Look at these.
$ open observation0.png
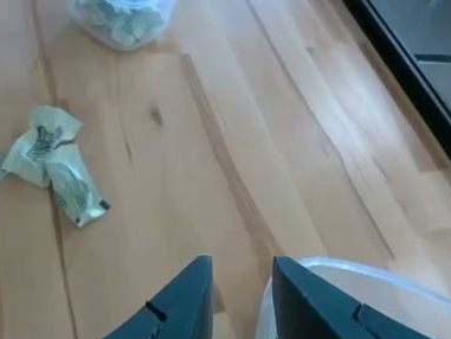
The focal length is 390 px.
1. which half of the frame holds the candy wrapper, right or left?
left
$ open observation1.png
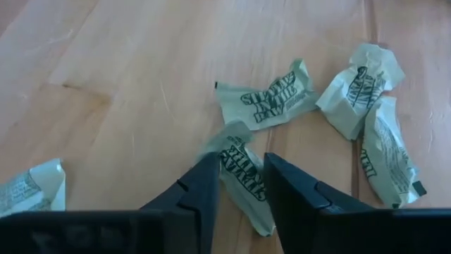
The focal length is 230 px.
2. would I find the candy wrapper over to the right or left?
right
